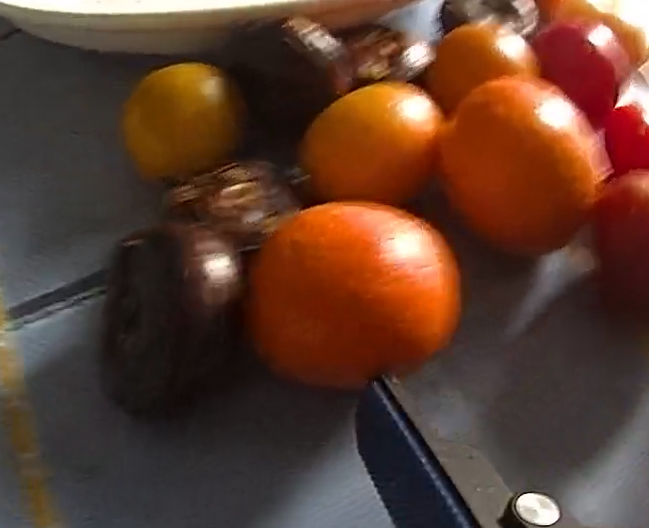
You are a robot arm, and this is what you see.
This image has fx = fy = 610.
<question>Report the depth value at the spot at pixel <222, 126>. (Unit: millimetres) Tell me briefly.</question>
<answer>In this image, the depth of the spot at pixel <222, 126> is roughly 165 mm.</answer>
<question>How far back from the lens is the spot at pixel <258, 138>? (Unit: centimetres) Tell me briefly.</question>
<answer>The spot at pixel <258, 138> sits 17.8 cm from the camera.</answer>
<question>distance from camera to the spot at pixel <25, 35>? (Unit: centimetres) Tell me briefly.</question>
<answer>The distance from the camera to the spot at pixel <25, 35> is 24.8 cm.</answer>
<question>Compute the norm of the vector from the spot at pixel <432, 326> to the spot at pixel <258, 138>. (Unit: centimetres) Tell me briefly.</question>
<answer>Going straight from the spot at pixel <432, 326> to the spot at pixel <258, 138> covers 8.4 cm.</answer>
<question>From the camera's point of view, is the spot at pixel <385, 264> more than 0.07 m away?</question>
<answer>Yes</answer>
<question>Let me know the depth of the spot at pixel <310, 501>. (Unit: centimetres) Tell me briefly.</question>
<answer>Measured from the camera, the spot at pixel <310, 501> is 12.9 cm away.</answer>
